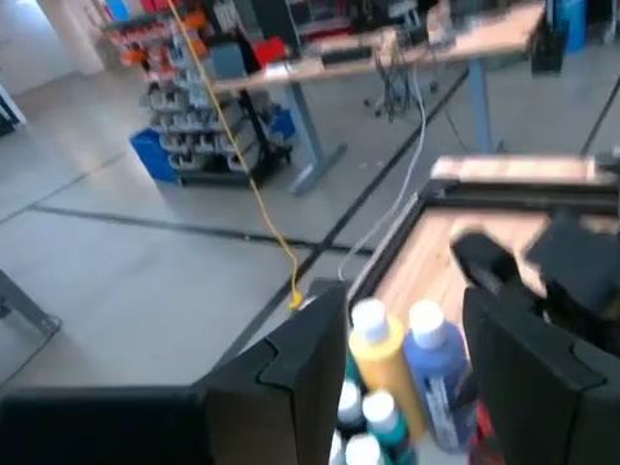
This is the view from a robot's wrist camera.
### Measuring distance in pixels from the image's bottom edge, which of the blue bottle seen at column 434, row 341 or the teal paint bottle seen at column 385, row 420 is closer?
a) the teal paint bottle b) the blue bottle
a

### Cropping away the upper part of the picture bit by bit, which of the white cap seen at column 425, row 311 or the teal paint bottle seen at column 385, row 420 is the last to remain?
a) the white cap b) the teal paint bottle
b

### If the camera pans left, will the blue bottle seen at column 434, row 341 drift toward the middle of the frame?
a) yes b) no
b

